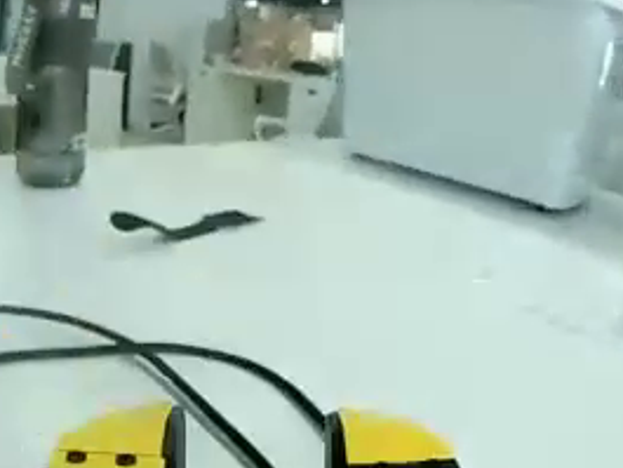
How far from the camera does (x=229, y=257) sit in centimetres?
34.1

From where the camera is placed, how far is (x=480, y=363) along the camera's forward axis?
9.83 inches

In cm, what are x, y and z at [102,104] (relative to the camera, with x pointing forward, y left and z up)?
(200.4, 92.4, 56.0)

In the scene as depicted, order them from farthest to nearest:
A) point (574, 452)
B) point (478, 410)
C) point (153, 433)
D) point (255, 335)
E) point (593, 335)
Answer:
point (593, 335), point (255, 335), point (478, 410), point (574, 452), point (153, 433)

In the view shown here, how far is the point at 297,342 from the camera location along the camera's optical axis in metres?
0.251

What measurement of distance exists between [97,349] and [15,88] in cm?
27.2

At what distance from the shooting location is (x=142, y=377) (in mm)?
202

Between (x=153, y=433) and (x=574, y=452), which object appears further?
(x=574, y=452)

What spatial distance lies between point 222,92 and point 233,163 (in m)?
3.283

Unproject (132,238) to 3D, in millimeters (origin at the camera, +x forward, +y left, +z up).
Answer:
(347, 130, -5)

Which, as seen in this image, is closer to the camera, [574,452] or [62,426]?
[62,426]

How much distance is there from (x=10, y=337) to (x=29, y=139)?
275mm

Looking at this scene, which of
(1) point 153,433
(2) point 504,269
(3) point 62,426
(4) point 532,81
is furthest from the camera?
(4) point 532,81

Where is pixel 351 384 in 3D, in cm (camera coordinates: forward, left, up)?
(22.3, -1.9, -7.0)

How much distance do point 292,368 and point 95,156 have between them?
1.482ft

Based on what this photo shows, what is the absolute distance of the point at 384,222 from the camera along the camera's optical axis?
46.8 cm

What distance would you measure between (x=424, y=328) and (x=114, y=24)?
4.952m

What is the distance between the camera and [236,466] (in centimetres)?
16.3

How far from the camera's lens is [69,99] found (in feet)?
1.336

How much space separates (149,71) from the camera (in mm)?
4336

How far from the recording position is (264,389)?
21.0 cm

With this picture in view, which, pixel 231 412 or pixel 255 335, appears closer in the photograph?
pixel 231 412

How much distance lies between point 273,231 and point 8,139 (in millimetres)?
1715
